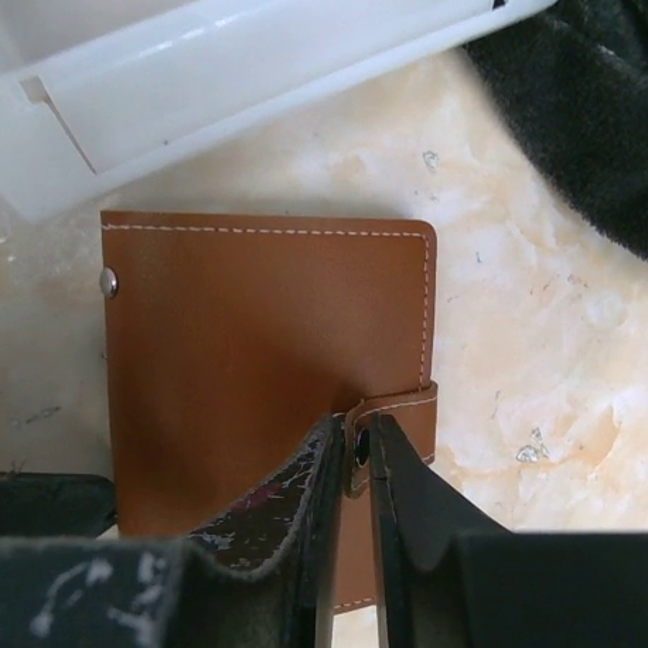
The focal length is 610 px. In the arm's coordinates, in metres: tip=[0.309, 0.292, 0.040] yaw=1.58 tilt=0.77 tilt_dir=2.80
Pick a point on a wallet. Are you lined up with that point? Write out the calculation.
Wallet: at (270, 310)
Going straight down, the gripper lands at: (356, 422)
Error right in the image ≈ -0.019 m
Error up in the image ≈ 0.027 m
Image right, in the arm's axes = (cos(yaw), sin(yaw)) = (cos(1.58), sin(1.58)) = (-0.009, 1.000)
Image up, in the arm's axes = (-sin(yaw), cos(yaw)) = (-1.000, -0.009)
Move = error right × image right + error up × image up = -0.019 × (-0.009, 1.000) + 0.027 × (-1.000, -0.009) = (-0.027, -0.019) m
Goal = tip + move = (0.309, 0.292) + (-0.027, -0.019) = (0.282, 0.273) m
Distance to move = √((-0.027)² + (-0.019)²) = 0.033 m
Lined up (within 0.02 m)? 0.033 ≥ 0.02, so no
